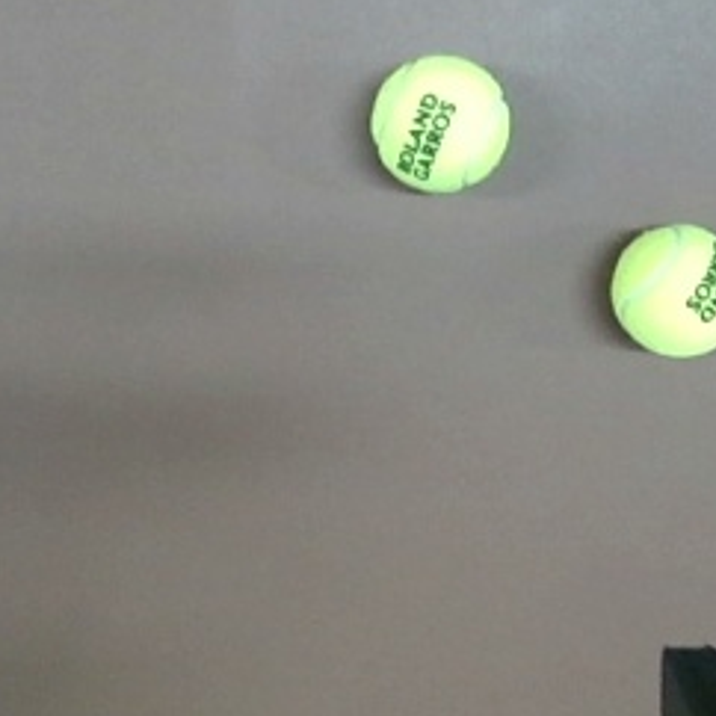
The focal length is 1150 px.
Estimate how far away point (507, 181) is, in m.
0.614
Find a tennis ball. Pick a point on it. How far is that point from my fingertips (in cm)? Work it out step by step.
Where the fingertips would meet: pixel (325, 670), depth ≈ 16.4 cm
Tennis ball: pixel (442, 122), depth ≈ 54.5 cm
Forward = object depth - fingertip depth = 54.5 - 16.4 = 38.1 cm
Right of the fingertips ≈ 3.0 cm
Down from the fingertips ≈ -12.2 cm
Distance = √(forward² + right² + down²) = √(38.1² + 3.0² + (-12.2)²) = 40.1 cm
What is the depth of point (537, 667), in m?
0.656
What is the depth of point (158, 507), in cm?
63.6
